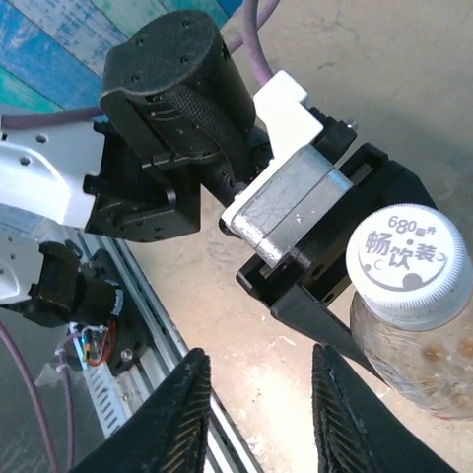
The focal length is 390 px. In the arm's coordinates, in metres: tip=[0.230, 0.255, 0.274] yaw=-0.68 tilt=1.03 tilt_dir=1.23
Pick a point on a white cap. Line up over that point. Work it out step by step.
White cap: pixel (411, 258)
Spot straight below the gripper: (429, 403)
Offset right in the image ≈ 0.038 m, ignoring height (the point only appears left of the landing spot because of the viewpoint)
Offset up in the image ≈ 0.023 m
Image right, in the arm's axes = (cos(yaw), sin(yaw)) = (cos(-0.68), sin(-0.68)) = (0.778, -0.629)
Image up, in the arm's axes = (-sin(yaw), cos(yaw)) = (0.629, 0.778)
Move = offset right × image right + offset up × image up = 0.038 × (0.778, -0.629) + 0.023 × (0.629, 0.778) = (0.044, -0.006) m
New position = tip + move = (0.230, 0.255) + (0.044, -0.006) = (0.274, 0.249) m
Distance to move = √(0.044² + (-0.006)²) = 0.044 m
Lined up already (within 0.02 m)? 0.044 ≥ 0.02, so no
